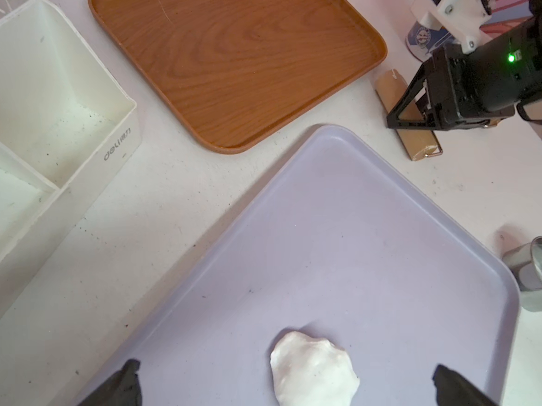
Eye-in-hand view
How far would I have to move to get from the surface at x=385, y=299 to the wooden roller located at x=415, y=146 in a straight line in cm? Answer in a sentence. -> The segment joining the surface at x=385, y=299 and the wooden roller located at x=415, y=146 has a length of 17.5 centimetres.
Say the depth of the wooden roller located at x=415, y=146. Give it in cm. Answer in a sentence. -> The camera is separated from the wooden roller located at x=415, y=146 by 35.4 centimetres.
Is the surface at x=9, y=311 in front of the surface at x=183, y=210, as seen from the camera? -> Yep.
